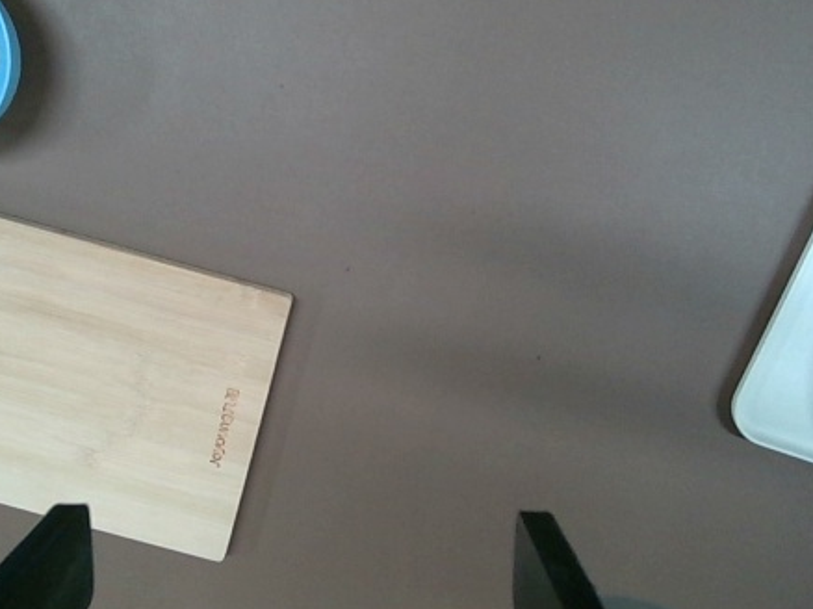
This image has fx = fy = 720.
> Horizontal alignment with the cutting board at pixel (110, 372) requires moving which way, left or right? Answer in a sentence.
The cutting board at pixel (110, 372) is positioned to the gripper's left.
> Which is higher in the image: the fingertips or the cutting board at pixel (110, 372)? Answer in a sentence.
The cutting board at pixel (110, 372) is higher in the image.
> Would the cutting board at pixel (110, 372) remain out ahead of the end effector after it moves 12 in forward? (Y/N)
Y.
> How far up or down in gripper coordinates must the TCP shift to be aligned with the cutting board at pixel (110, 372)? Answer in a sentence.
In the gripper's frame, the vertical correction needed to align with the cutting board at pixel (110, 372) is 1.9 in down.
